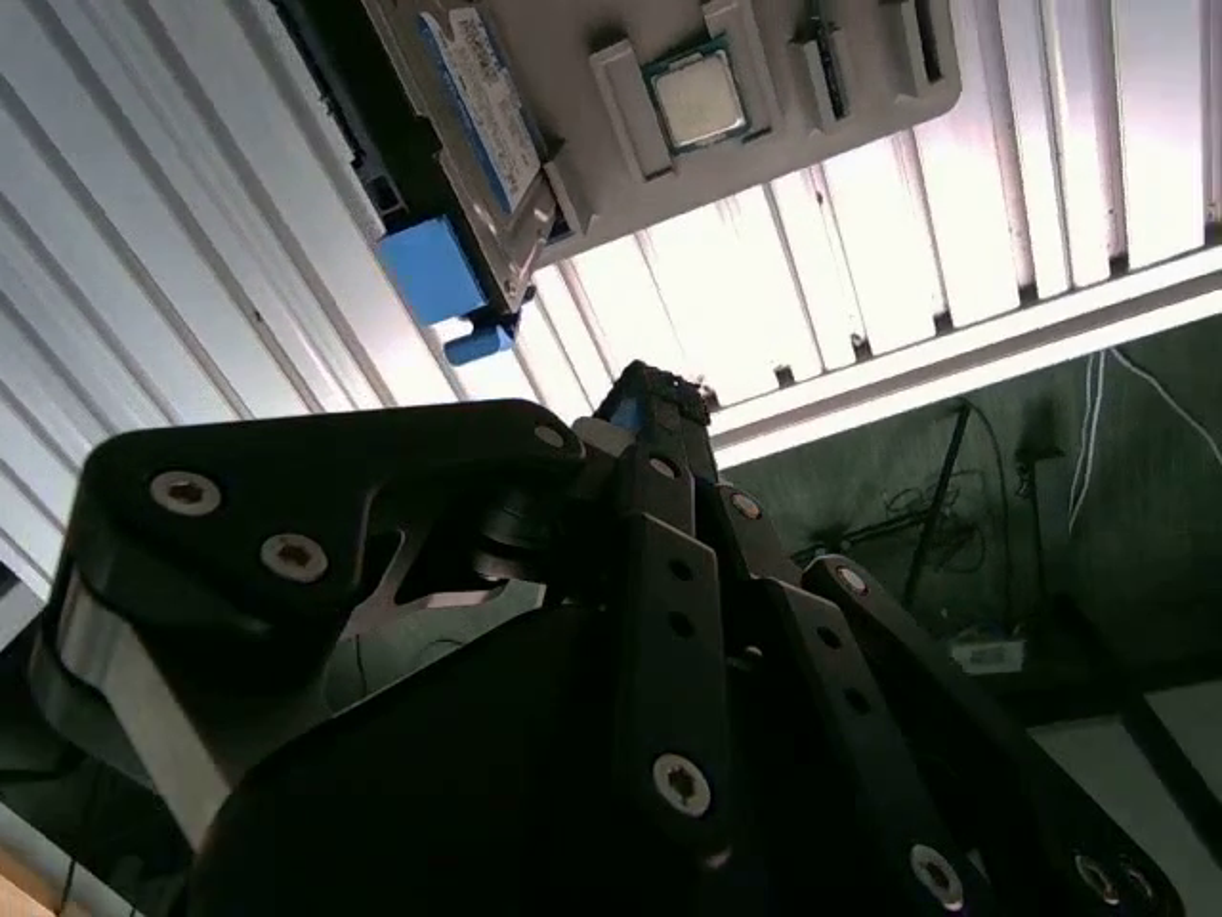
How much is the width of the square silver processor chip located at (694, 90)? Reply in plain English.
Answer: The square silver processor chip located at (694, 90) is approximately 3.2 cm in width.
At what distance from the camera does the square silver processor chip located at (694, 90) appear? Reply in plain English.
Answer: The square silver processor chip located at (694, 90) has a depth from the camera of 30.4 cm.
